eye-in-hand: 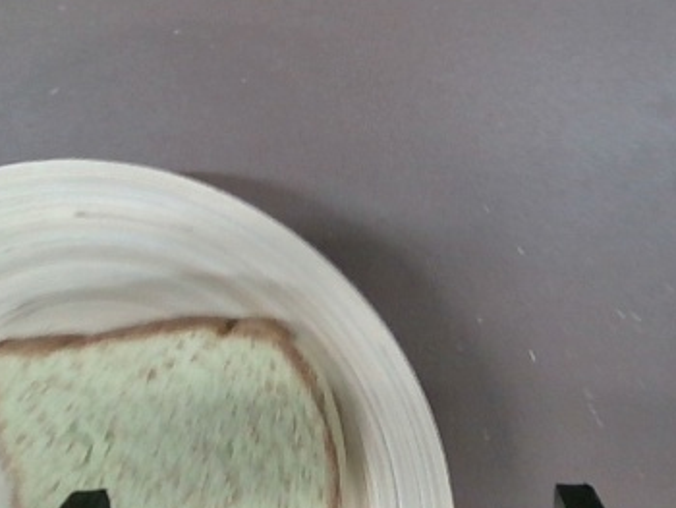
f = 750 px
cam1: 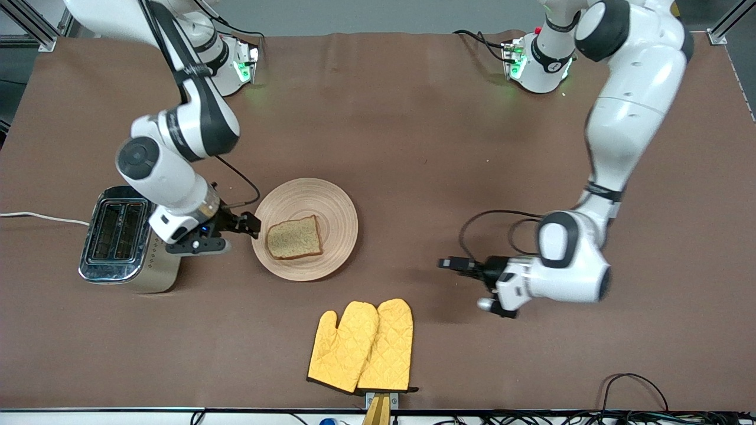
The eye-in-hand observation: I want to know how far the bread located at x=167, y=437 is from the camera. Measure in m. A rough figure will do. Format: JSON {"answer_m": 0.31}
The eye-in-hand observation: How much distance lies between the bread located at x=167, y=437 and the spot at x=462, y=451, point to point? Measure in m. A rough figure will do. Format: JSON {"answer_m": 0.12}
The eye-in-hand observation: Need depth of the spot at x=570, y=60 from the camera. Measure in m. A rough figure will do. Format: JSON {"answer_m": 0.30}
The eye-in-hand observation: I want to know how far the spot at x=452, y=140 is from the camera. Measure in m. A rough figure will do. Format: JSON {"answer_m": 0.31}
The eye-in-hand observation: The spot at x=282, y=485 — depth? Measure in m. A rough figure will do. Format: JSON {"answer_m": 0.31}
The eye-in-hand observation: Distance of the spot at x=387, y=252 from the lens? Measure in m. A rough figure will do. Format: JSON {"answer_m": 0.32}
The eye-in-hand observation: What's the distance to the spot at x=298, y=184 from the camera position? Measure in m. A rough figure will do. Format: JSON {"answer_m": 0.33}
